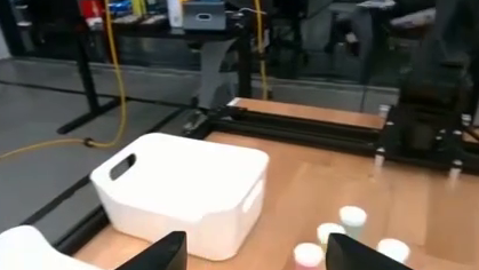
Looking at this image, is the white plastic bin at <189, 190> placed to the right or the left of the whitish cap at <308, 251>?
left

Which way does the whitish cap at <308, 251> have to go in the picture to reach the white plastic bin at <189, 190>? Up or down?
up

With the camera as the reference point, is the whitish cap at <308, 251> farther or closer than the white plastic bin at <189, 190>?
closer

